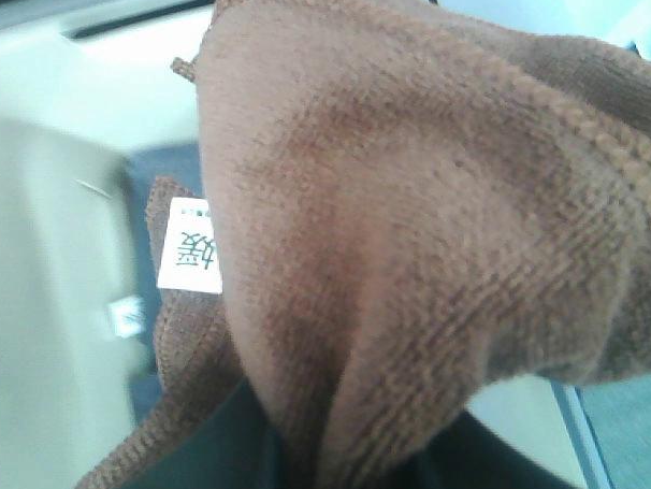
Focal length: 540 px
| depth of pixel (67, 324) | 35 cm |
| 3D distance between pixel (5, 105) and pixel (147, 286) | 16 cm |
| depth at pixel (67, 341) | 34 cm |
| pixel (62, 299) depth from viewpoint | 35 cm |
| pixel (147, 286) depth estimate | 40 cm |
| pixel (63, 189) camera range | 38 cm |
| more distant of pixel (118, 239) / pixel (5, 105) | Pixel (118, 239) |
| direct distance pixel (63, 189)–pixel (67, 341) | 11 cm |
